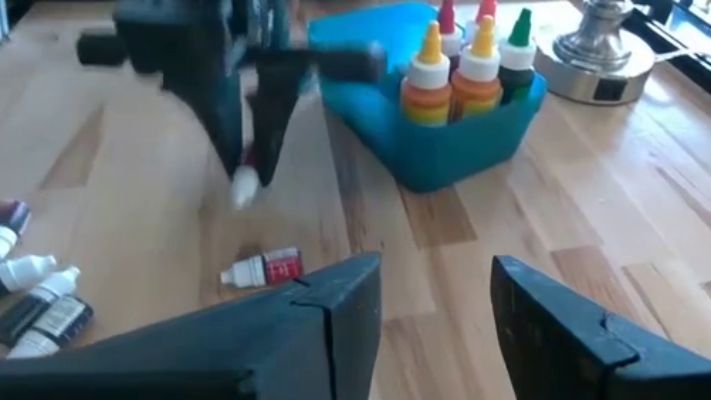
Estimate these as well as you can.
> Between the surface at <149, 119> and the surface at <649, 277>, how far is it?
A: 70.4 cm B: 41.1 cm
B
> Tell me how far into the scene the surface at <119, 84> sits, measured from the camera.
A: 45.4 cm B: 81.4 cm
A
> Find the real distance, not the image one, between the surface at <579, 111> and the surface at <461, 61>.
A: 5.5 cm B: 10.2 cm C: 19.1 cm D: 35.7 cm
C
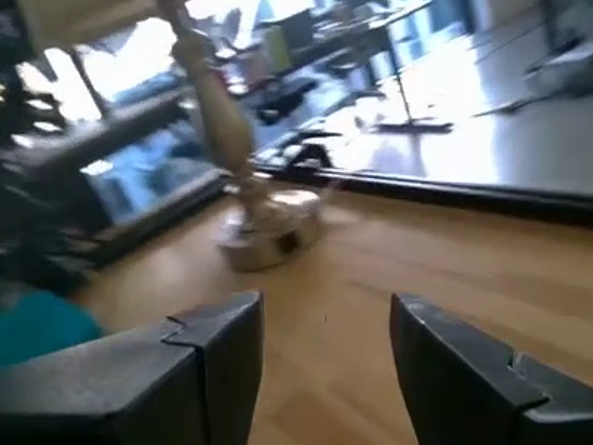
> Between the surface at <538, 321> and the surface at <561, 155>, how far is it?
A: 101.9 cm B: 222.5 cm
B
> Tell me how far into the scene the surface at <266, 5> sits, measured from the camera.
A: 1390.3 cm B: 359.8 cm C: 2733.0 cm D: 707.2 cm
B
> Find the real distance, not the image one, between the surface at <532, 278> and the surface at <266, 5>.
A: 171.3 cm B: 784.5 cm C: 366.6 cm
C
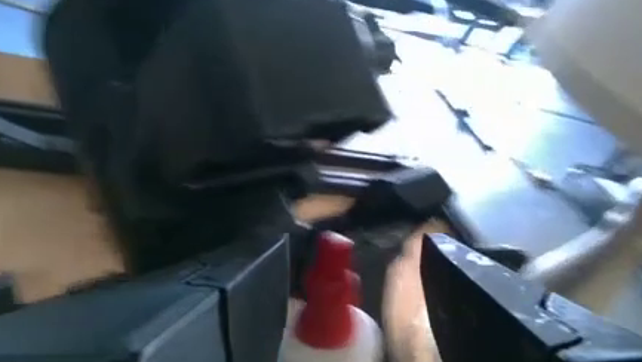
> Between the surface at <218, 12> and the surface at <396, 18>, how far is it?
A: 231.8 cm B: 375.5 cm C: 608.3 cm
B
> Tell me how far into the scene the surface at <37, 129> sits, measured from the camera.
A: 42.5 cm B: 23.6 cm
A
> Find the real distance, not the image one, between the surface at <275, 247> and the surface at <193, 27>.
A: 2.7 cm B: 5.6 cm C: 11.3 cm D: 1.3 cm
B
